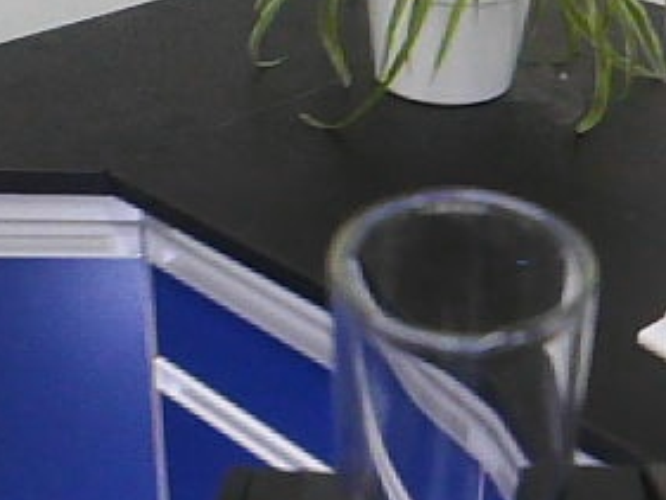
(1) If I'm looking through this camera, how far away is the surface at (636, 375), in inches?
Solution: 30.2
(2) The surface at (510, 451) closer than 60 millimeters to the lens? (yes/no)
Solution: No.
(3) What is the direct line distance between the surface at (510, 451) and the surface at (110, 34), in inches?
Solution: 47.9
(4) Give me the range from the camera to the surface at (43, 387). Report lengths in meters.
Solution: 1.151
